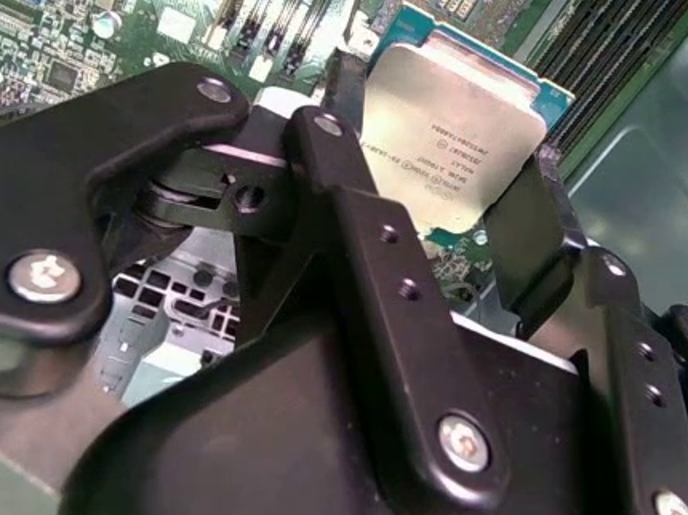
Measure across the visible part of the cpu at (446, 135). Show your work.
Actual size ≈ 4.2 cm
Edge pixels: (363, 88), (516, 175)
Size in pixels = √((516 − 363)² + (175 − 88)²) = 176 px
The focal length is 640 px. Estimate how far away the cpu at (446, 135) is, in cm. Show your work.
Distance = focal length × actual size / size in pixels = 640 × 4.2 / 176 = 15.3 cm
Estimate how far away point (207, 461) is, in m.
0.054
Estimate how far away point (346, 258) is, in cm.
7.9
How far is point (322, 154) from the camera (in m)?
0.101
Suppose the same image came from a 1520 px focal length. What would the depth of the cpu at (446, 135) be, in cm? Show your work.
Distance = focal length × actual size / size in pixels = 1520 × 4.2 / 176 = 36.3 cm
